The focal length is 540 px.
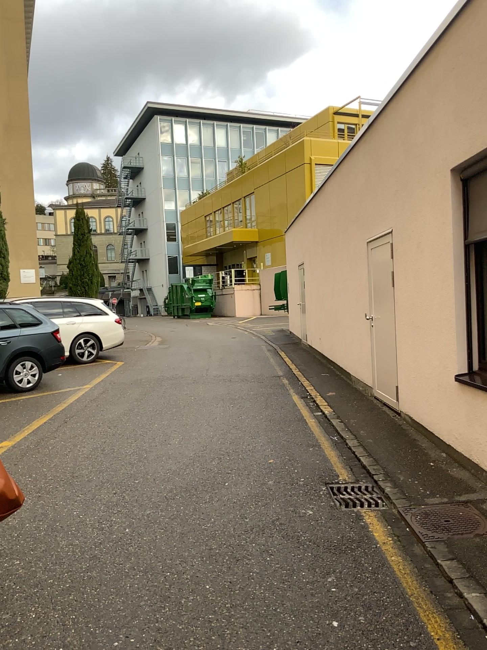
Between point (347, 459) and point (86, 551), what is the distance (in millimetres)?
2460

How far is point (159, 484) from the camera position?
14.2ft

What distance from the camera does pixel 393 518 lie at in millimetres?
3654

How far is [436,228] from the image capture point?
4652 millimetres

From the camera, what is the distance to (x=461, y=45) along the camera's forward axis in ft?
13.3

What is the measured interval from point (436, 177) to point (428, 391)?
1.91 meters

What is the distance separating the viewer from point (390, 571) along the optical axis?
9.86 ft

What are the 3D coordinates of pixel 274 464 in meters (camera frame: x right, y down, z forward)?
(0.28, 1.29, 4.75)

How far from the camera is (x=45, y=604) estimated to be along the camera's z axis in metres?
2.74

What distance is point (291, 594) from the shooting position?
280 centimetres

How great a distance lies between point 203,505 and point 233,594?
1.15 meters

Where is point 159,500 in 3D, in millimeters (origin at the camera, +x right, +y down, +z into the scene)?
(-616, 1359, 4023)

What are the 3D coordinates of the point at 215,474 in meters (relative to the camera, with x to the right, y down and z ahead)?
(-0.23, 1.32, 4.53)

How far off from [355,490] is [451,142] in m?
2.87

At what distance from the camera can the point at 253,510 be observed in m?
3.84

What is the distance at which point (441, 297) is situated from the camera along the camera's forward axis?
4.62 m

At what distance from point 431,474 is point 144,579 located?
2.48 meters
